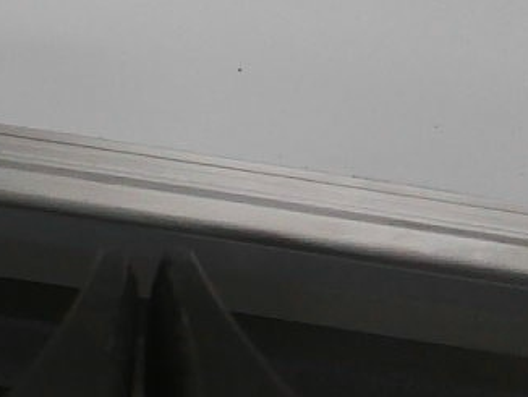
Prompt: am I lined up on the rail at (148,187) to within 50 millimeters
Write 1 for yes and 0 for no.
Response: 1

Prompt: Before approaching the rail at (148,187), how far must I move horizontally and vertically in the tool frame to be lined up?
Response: right 0.1 centimeters and down 2.5 centimeters

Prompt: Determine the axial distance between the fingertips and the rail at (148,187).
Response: about 8.4 centimeters

